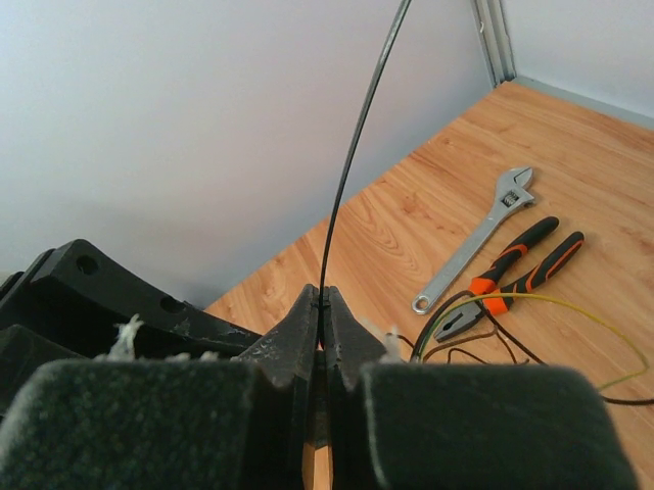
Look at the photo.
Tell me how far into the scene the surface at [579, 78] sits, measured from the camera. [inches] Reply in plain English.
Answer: The surface at [579, 78] is at a depth of 22.8 inches.
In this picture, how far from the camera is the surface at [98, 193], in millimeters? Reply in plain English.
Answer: The surface at [98, 193] is at a depth of 586 millimeters.
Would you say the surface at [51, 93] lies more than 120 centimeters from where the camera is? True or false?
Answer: False
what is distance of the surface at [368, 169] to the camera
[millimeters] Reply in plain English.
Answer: The distance from the camera to the surface at [368, 169] is 730 millimeters.
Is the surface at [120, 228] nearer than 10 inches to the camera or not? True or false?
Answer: False
